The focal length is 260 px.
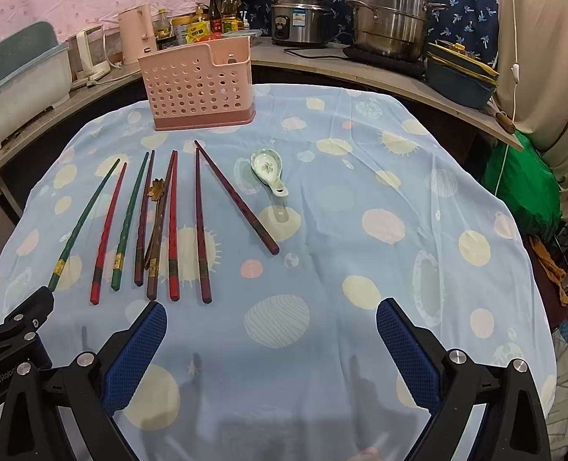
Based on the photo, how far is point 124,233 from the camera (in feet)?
0.79

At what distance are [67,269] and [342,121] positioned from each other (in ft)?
1.47

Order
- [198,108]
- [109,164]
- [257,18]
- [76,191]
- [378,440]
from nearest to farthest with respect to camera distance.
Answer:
[378,440] → [76,191] → [109,164] → [198,108] → [257,18]

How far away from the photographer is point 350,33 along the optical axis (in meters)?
0.96

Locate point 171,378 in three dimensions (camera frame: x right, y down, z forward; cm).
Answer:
(-8.0, 10.7, 15.1)

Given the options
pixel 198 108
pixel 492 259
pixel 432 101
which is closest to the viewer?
pixel 492 259

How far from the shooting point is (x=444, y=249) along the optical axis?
0.23m

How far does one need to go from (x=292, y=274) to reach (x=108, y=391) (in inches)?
6.90

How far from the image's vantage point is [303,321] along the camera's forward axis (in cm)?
18.7

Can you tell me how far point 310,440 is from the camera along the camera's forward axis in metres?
0.13

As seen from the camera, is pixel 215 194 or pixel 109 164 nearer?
pixel 215 194

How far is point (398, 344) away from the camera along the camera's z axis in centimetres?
9.0

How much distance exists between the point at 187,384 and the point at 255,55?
0.92 metres

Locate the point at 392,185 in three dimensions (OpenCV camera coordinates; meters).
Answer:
(0.132, -0.055, 0.291)

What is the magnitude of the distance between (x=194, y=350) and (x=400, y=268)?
18.5 centimetres

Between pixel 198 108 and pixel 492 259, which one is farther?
pixel 198 108

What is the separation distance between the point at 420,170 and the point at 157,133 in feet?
1.39

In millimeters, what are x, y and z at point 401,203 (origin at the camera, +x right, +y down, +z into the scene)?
(132, -30, 271)

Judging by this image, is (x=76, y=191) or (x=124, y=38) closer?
(x=76, y=191)

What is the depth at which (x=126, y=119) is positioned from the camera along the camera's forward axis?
432 mm

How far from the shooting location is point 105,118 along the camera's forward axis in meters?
0.45

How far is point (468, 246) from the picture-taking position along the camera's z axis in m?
0.23

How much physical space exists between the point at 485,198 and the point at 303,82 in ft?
2.10
